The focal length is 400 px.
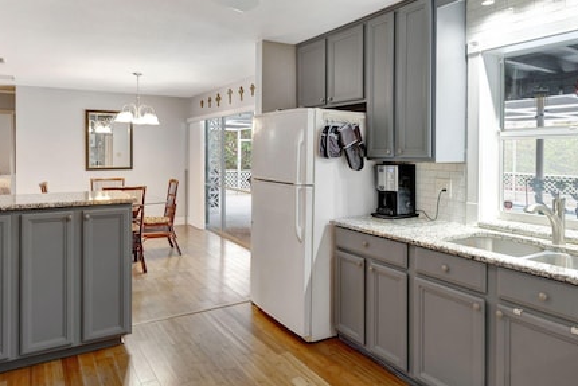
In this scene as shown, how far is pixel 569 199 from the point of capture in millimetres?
2520

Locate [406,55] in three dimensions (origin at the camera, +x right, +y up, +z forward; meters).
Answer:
(0.81, 0.96, 2.77)

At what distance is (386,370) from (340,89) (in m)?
2.09

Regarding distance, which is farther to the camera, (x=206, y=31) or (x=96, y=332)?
(x=206, y=31)

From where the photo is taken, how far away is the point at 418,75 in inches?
106

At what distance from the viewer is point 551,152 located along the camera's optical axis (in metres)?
2.59

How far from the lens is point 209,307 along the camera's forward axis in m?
3.68

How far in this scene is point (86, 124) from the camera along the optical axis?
6.42 metres

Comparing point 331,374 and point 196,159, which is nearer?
point 331,374

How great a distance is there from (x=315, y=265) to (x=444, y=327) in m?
0.98

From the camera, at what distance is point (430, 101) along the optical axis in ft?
8.68

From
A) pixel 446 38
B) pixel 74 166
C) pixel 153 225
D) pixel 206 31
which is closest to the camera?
pixel 446 38

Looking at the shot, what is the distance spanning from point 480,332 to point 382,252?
70 cm

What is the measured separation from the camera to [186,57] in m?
4.19

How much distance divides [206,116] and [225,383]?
15.6 feet

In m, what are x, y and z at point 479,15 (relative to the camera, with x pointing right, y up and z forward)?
(1.28, 1.20, 2.70)

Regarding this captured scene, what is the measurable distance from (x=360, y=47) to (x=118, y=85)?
14.0ft

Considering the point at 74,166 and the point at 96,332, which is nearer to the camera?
the point at 96,332

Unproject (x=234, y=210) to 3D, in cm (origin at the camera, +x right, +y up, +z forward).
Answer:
(-112, -33, 809)

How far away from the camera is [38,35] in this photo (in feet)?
11.0

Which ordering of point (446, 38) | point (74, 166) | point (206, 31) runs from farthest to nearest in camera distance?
point (74, 166) > point (206, 31) > point (446, 38)

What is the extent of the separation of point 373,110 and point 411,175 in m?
0.58

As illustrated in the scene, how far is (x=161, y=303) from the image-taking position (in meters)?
3.75
